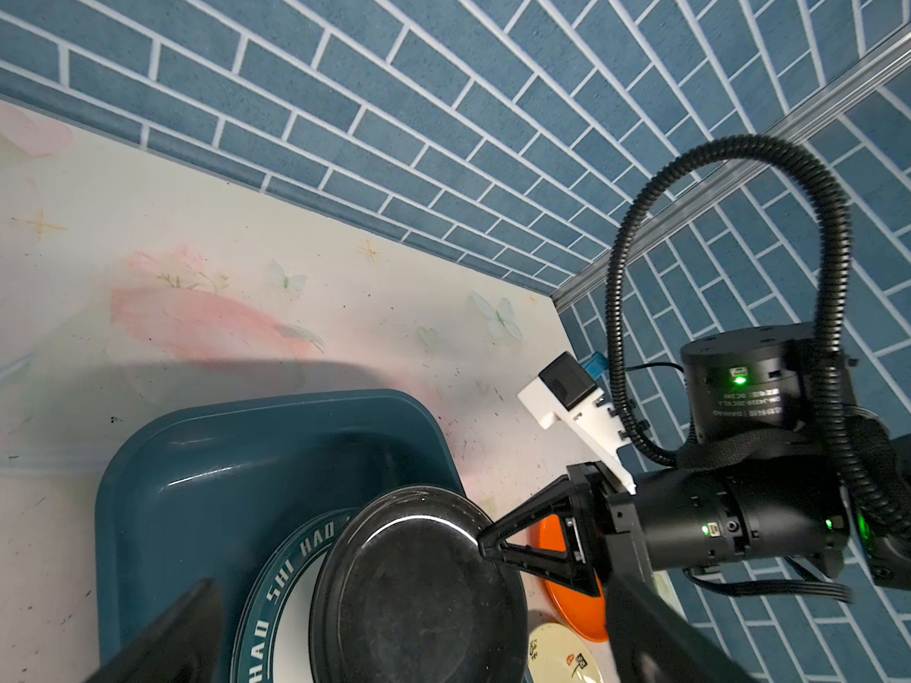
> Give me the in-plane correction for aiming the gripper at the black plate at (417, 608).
0.6 cm right, then 16.1 cm down.
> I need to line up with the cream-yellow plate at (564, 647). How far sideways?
16.8 cm right.
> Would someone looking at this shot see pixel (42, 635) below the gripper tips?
Yes.
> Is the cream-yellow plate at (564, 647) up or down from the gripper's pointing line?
Down.
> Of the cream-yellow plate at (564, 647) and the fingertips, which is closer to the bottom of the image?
The cream-yellow plate at (564, 647).
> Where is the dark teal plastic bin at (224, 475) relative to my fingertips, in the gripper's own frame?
14.0 cm left, then 11.5 cm down, then 17.3 cm forward.
